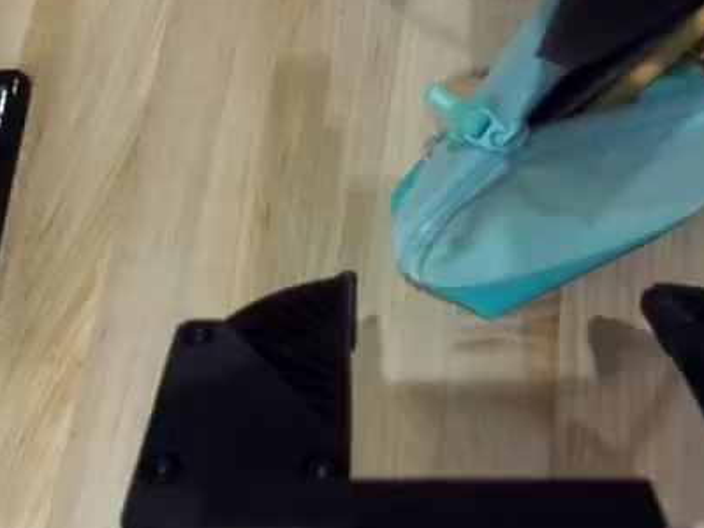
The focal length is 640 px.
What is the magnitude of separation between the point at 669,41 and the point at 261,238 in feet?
0.674

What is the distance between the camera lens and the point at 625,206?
9.75 inches

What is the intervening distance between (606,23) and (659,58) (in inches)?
4.06

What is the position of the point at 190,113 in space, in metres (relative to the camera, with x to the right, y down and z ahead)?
(-0.089, -0.083, 0.353)

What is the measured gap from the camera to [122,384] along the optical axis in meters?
0.321

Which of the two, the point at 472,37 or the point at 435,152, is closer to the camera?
the point at 435,152

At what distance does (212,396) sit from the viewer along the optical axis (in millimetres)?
132

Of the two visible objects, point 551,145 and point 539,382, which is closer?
point 551,145

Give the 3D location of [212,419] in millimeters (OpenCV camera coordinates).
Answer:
(-27, 31, 126)

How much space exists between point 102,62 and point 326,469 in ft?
1.087

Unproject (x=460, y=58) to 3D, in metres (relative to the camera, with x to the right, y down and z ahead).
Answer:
(0.056, -0.106, 0.330)

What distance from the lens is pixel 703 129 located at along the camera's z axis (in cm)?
21.4

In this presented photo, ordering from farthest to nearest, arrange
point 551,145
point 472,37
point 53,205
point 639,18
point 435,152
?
point 53,205
point 472,37
point 435,152
point 551,145
point 639,18

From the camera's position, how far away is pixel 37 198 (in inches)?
14.11

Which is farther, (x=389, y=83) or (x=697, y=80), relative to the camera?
(x=389, y=83)

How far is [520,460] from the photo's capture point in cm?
27.7

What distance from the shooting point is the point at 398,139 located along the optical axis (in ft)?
1.066

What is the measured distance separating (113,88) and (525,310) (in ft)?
0.848

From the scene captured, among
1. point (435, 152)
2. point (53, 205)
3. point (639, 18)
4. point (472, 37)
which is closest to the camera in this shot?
point (639, 18)

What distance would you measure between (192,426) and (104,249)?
24.2 centimetres

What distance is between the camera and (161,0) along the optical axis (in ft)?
1.236

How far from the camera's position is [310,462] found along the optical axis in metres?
0.116

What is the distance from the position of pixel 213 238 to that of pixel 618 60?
207 mm
